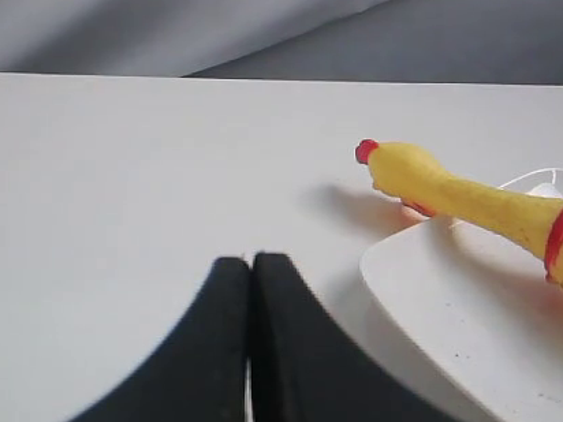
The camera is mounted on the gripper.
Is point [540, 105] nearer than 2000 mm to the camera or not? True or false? True
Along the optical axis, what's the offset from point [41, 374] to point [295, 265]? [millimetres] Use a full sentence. The depth of point [295, 265] exceeds that of point [41, 374] by 87 mm.
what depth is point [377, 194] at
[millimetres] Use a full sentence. In this image, the depth of point [377, 194] is roughly 522 mm.
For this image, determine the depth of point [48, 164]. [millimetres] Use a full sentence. The distance between the lens and point [48, 164] is 525 mm.
